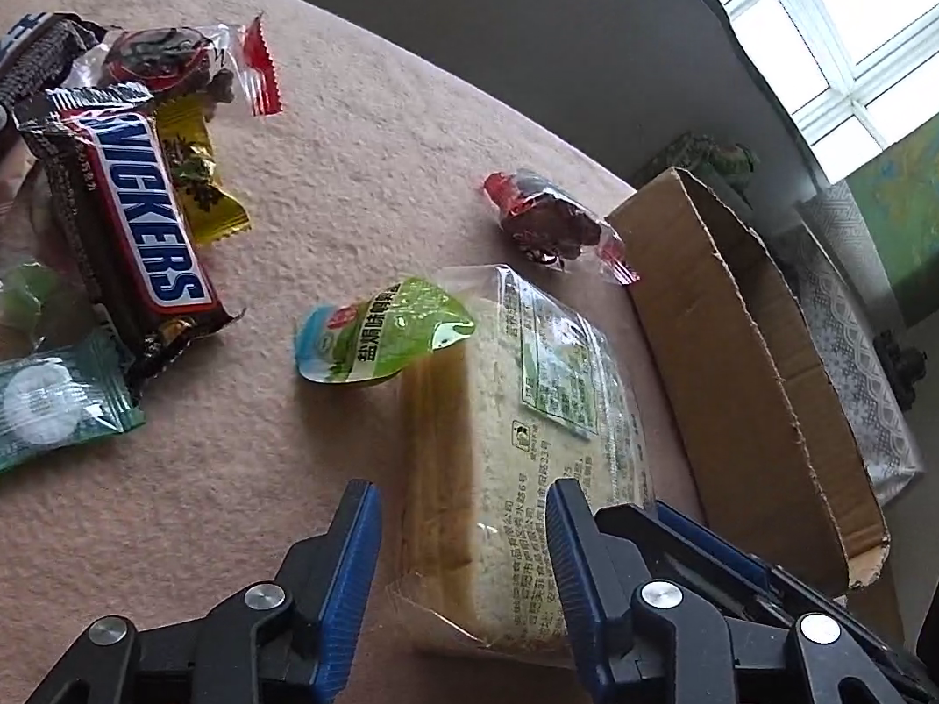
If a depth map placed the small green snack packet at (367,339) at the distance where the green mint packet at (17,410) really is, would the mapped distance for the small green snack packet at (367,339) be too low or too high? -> Too low.
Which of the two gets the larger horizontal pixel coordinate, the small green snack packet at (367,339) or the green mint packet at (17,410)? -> The small green snack packet.
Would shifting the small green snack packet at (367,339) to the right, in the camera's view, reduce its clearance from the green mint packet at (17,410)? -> No.
